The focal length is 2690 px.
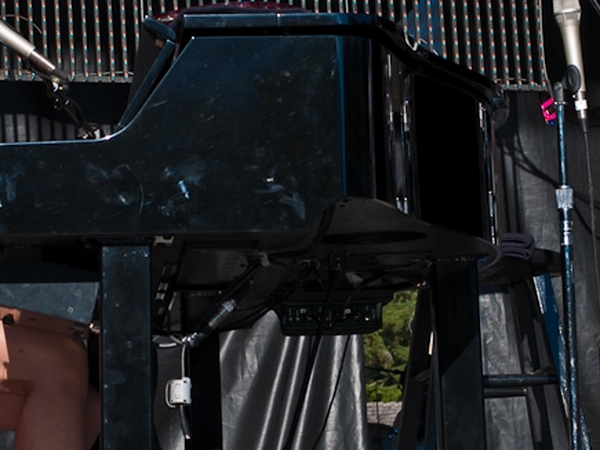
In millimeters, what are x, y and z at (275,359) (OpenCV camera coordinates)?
(-82, 443, 8843)

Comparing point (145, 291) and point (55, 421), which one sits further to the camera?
point (55, 421)

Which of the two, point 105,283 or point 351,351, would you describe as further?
point 351,351

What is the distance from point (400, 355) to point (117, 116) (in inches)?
99.9

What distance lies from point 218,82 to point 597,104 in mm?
5304

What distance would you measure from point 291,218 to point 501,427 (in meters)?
5.00

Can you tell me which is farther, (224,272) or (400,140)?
(224,272)

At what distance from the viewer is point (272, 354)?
885 centimetres

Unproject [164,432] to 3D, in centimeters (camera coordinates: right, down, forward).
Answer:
(-44, 67, 868)

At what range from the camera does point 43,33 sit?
809 cm

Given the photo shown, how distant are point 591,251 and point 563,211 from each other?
2.08m

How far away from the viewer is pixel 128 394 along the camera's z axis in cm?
401

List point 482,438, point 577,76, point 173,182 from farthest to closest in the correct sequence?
point 577,76 > point 482,438 > point 173,182

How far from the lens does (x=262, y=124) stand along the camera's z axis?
406 cm

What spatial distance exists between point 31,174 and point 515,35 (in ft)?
17.1

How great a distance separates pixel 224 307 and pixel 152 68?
101 centimetres

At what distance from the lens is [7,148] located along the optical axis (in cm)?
401

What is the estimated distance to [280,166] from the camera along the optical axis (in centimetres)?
405

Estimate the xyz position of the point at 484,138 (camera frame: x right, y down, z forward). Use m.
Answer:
(0.33, -0.16, 4.85)

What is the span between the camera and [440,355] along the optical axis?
4.92m

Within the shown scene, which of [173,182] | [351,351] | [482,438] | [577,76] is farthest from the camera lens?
[351,351]

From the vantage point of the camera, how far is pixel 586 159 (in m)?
9.05

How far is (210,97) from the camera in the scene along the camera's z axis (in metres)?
4.06
